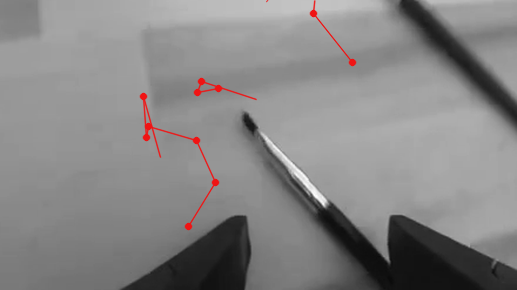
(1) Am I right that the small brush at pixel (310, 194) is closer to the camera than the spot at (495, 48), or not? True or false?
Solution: True.
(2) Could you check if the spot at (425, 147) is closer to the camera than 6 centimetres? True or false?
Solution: False.
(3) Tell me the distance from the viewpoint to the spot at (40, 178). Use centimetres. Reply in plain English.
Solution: The depth is 10.9 centimetres.
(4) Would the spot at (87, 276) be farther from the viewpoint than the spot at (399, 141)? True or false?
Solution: False.
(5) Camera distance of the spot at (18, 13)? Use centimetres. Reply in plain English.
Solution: About 12.4 centimetres from the camera.
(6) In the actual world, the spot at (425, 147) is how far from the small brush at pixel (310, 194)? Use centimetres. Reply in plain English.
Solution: Close to 4.8 centimetres.
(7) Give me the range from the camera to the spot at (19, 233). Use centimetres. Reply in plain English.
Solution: Roughly 10.3 centimetres from the viewpoint.
